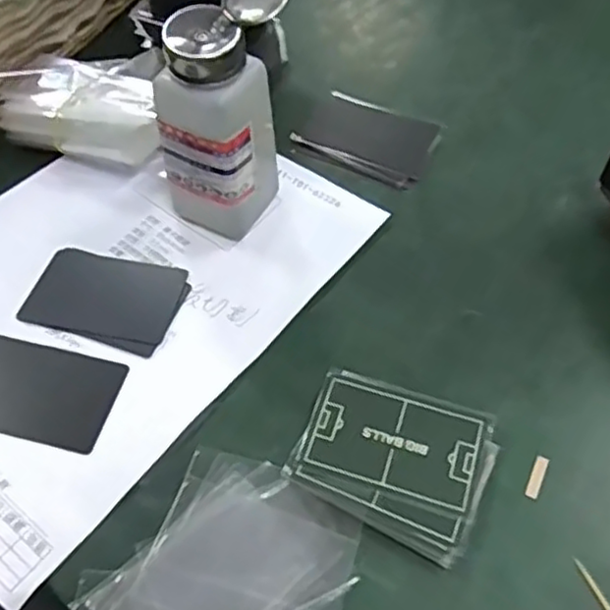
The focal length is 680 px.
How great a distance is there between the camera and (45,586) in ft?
1.03

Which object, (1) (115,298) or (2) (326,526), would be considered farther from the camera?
(1) (115,298)

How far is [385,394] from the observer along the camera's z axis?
35.8cm

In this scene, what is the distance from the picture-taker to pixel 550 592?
307mm

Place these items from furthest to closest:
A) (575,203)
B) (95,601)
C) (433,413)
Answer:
(575,203), (433,413), (95,601)

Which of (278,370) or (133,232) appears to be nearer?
(278,370)

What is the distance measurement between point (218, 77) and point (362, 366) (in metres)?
0.17

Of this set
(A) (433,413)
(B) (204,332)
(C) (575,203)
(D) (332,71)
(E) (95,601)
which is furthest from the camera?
(D) (332,71)

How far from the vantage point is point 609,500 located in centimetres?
33.0

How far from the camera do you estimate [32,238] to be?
0.43 meters

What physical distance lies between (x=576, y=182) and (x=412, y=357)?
170mm

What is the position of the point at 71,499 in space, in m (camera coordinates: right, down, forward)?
(-0.114, 0.095, 0.335)

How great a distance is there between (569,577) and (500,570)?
3.0 centimetres

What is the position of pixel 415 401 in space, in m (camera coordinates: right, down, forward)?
(0.058, 0.050, 0.356)

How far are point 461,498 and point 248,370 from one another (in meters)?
0.13

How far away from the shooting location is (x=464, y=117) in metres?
0.48

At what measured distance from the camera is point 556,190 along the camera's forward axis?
440 millimetres

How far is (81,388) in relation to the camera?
36.8cm

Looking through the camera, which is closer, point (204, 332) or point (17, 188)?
point (204, 332)

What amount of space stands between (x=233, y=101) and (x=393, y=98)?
182mm

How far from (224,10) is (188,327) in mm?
171

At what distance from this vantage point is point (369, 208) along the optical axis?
1.434 feet

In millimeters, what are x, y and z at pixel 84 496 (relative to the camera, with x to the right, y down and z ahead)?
(-107, 93, 335)
